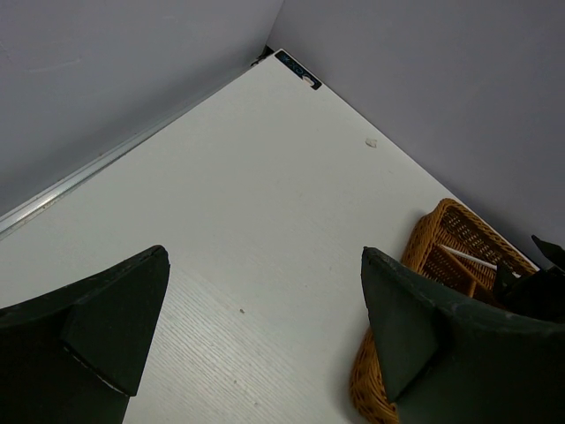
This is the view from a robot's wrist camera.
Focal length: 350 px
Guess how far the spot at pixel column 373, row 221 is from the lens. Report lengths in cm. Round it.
Maybe 59 centimeters.

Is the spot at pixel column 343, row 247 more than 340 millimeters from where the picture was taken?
Yes

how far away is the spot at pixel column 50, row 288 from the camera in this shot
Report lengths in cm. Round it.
It's about 36 centimeters away.

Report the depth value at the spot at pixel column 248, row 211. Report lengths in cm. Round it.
Maybe 50 centimeters.

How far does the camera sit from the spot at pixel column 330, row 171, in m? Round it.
It's about 0.61 meters away.

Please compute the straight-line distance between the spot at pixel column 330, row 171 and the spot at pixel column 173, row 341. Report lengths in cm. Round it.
I'd say 38 centimeters.

